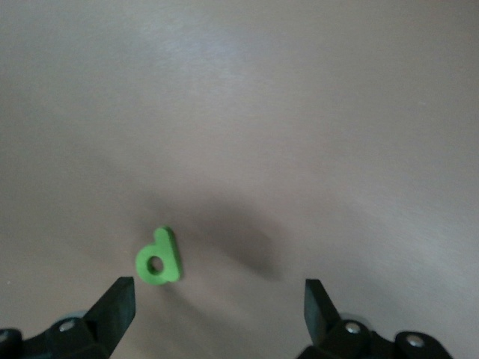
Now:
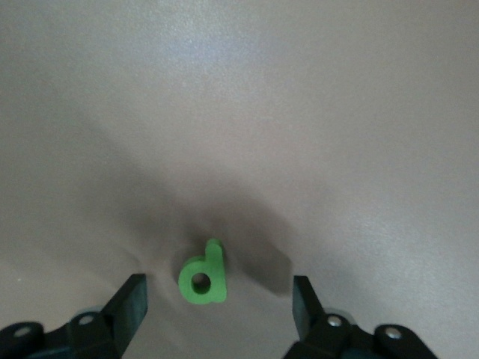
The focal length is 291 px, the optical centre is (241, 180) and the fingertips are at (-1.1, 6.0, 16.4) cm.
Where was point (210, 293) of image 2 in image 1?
[164, 274]
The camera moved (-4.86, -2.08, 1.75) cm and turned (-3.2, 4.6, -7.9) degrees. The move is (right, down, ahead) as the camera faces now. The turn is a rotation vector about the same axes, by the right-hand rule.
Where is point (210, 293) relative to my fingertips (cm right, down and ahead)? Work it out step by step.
Match in image 1: (164, 274)
Lens distortion: small
With the camera's turn undone = (164, 274) rotated by (3.2, -4.6, 7.9) degrees = (129, 245)
Parallax in x = 129 - 210 = -81 px
Pixels from centre = 129 - 241 = -112 px
Depth = (focal length * move right - pixels from centre * move ahead) / parallax = (291 * (-4.86) - (-112) * 1.75) / (-81) = (-1414.26 - (-196)) / (-81) = -1218.26 / (-81) = 15.0 cm
Right of the camera = (x - centre x) * depth / focal length = (210 - 241) * 15.0 / 291 = -1.6 cm
Down from the camera = (y - centre y) * depth / focal length = (293 - 180) * 15.0 / 291 = 5.8 cm
From the fingertips = (right, down, depth) - fingertips = (-1.6, 5.8, 15.0) - (-1.1, 6.0, 16.4) = (-0.5, -0.2, -1.4) cm
Is that point where the fingertips would close? yes
